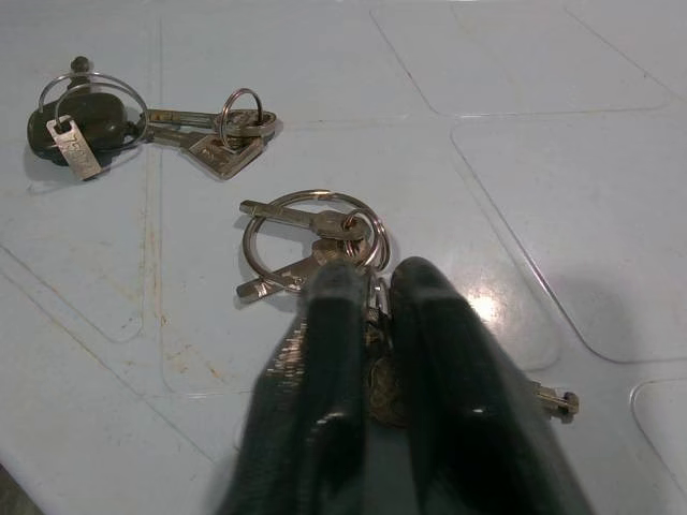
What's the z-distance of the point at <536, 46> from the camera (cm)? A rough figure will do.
21 centimetres
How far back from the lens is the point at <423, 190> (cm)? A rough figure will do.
14 centimetres
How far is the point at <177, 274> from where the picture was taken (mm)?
122 millimetres
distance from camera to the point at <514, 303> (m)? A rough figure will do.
0.12 metres
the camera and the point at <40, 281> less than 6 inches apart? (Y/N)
Y
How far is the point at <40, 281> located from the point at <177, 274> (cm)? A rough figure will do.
4 centimetres
